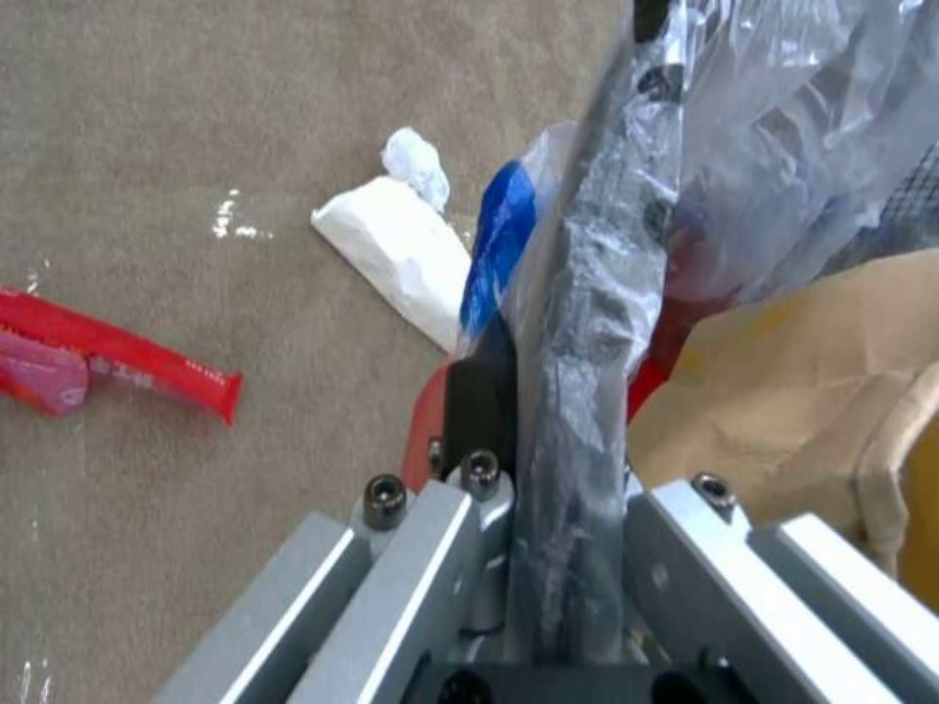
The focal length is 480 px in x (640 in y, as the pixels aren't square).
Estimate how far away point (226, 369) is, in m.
0.43
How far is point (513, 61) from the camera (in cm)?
80.0
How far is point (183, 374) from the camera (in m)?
0.38
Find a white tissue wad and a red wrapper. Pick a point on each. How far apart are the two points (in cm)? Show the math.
White tissue wad: pixel (380, 226), depth ≈ 50.6 cm
Red wrapper: pixel (112, 350), depth ≈ 35.8 cm
Gap across the image ≈ 20.1 cm
Depth gap = 50.6 − 35.8 = 14.8 cm
Total distance = √(gap across the image² + depth gap²) = √(20.1² + 14.8²) = 25.0 cm
